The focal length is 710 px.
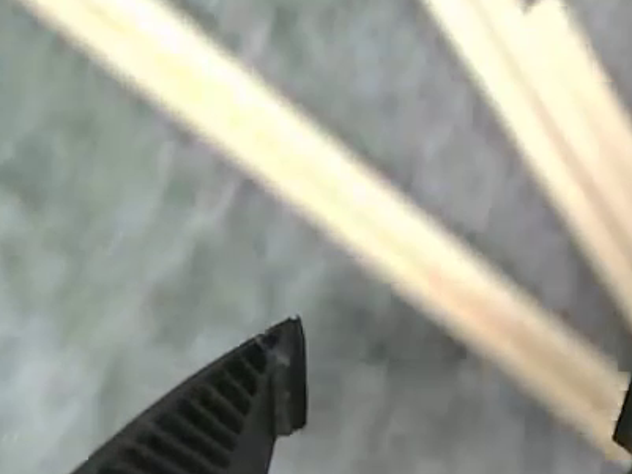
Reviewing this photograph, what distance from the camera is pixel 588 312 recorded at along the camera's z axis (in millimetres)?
138

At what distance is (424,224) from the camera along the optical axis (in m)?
0.127

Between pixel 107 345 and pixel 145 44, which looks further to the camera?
pixel 107 345

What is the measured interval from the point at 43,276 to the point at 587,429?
111mm

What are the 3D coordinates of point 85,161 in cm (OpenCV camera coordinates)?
(-4.0, -1.3, 12.6)

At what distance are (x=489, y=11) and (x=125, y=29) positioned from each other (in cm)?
5.9

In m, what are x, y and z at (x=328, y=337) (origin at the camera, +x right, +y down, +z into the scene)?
(0.002, 0.020, 0.138)

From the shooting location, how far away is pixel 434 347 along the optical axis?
0.140 meters

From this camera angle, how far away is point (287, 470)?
14.9 centimetres

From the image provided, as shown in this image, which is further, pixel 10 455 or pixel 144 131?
pixel 10 455

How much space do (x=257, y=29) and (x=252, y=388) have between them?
5.9cm

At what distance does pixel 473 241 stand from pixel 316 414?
4.7 centimetres

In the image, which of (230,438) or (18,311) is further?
(18,311)

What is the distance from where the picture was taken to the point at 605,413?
0.460ft

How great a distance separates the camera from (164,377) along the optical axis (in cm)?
14.0

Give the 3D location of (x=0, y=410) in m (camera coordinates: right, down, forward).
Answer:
(-0.060, 0.033, 0.141)

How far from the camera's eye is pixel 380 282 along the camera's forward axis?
13.5cm

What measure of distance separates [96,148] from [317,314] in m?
0.050

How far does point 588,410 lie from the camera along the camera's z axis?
141mm

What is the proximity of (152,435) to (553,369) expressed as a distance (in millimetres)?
78

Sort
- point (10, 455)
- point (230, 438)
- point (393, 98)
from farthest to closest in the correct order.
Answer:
point (10, 455) → point (393, 98) → point (230, 438)

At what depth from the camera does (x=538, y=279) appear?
0.445ft

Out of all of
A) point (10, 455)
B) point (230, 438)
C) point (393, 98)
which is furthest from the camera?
point (10, 455)
